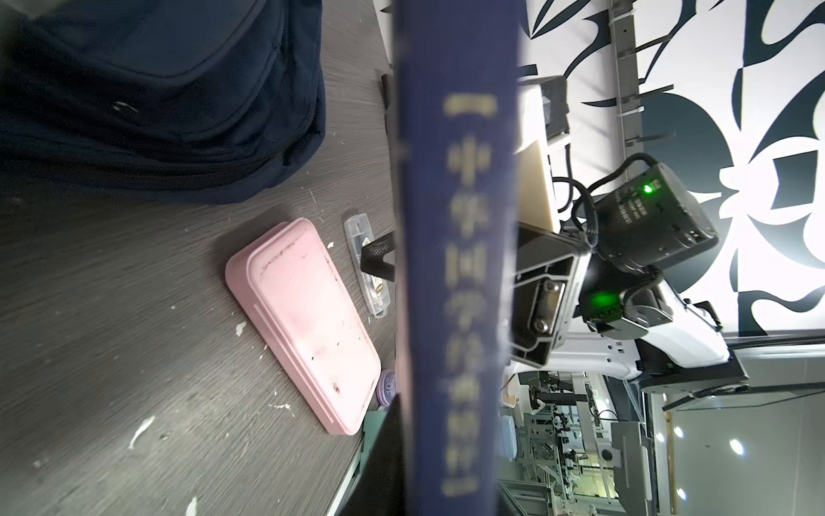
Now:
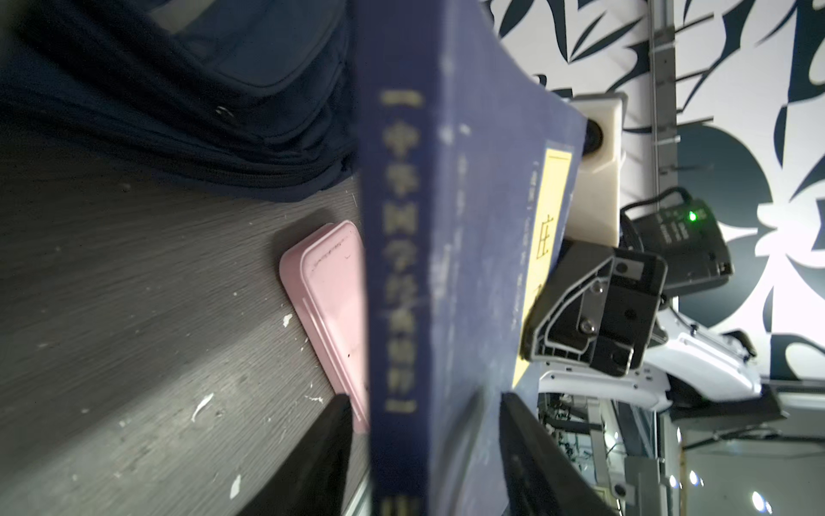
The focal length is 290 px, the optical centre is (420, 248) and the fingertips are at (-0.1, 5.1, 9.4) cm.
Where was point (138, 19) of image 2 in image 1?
out of view
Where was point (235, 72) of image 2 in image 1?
[130, 62]
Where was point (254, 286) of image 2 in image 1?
[196, 296]
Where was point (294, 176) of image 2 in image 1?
[226, 174]
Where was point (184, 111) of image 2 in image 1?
[73, 109]
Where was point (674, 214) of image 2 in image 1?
[631, 190]
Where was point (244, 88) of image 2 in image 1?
[144, 80]
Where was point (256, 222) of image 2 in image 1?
[193, 227]
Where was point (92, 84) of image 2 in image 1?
out of view
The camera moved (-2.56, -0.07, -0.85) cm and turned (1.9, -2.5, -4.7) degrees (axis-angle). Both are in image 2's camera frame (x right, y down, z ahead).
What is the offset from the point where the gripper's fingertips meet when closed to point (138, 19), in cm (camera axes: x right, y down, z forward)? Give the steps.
Same point in image 1: out of view, so can't triangulate
Depth ≈ 12.0 cm
Right of the camera ≈ -11.8 cm
Down from the camera ≈ -8.9 cm
Offset = (right, down, depth) − fingertips = (-11.8, -8.9, 12.0) − (-0.1, 5.1, 9.4) = (-11.7, -14.0, 2.6) cm
Between the fingers? no
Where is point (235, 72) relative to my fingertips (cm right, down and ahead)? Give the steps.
Same point in image 1: (130, 62)
Lens distortion: small
Corrected for the turn = (130, 62) rotated by (-1.9, 2.5, 4.7) degrees = (174, 61)
Shift in x = 174 − 235 = -61 px
Pixels from centre = 174 − 420 = -246 px
Depth = (focal length × move right − pixels from centre × move ahead) / shift = (290 × (-2.56) − (-246) × (-0.85)) / (-61) = (-742.4 − 209.1) / (-61) = -951.5 / (-61) = 15.6 cm
Right of the camera ≈ -10.1 cm
Down from the camera ≈ -8.9 cm
Offset = (right, down, depth) − fingertips = (-10.1, -8.9, 15.6) − (-0.1, 5.1, 9.4) = (-10.0, -14.0, 6.2) cm
Between the fingers? no
